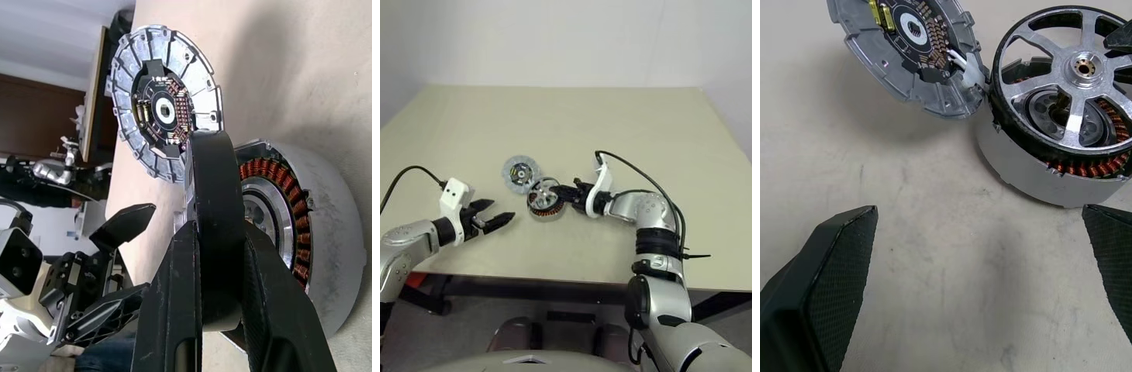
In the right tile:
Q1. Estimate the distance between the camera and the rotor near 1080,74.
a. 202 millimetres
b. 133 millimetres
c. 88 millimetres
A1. b

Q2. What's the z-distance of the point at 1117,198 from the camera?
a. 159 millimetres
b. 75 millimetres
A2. a

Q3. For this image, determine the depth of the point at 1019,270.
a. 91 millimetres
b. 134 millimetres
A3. b

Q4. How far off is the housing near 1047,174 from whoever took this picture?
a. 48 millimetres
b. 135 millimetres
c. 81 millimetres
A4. b

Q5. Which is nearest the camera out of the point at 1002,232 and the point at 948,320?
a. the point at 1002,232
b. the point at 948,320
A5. b

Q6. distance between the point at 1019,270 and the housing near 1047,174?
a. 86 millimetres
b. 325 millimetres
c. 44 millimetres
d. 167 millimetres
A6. c

